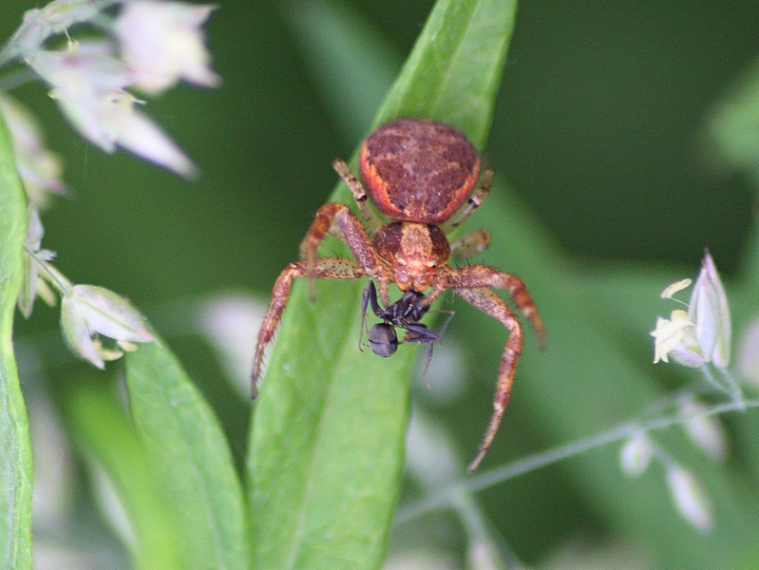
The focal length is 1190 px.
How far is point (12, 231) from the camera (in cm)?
4.1
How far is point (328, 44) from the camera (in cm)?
6.8
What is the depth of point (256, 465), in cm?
4.6
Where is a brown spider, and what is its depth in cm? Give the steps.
Position in the image: (411, 238)
Edge pixels: (363, 144), (502, 415)
Size in the image = √((502 - 363)² + (415 - 144)²) = 305 px
Real size ≈ 1.3 cm
Depth = focal length × real size / size in the image = 1190 × 1.3 / 305 = 5.1 cm
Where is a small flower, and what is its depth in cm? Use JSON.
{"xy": [104, 103], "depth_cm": 4.7}
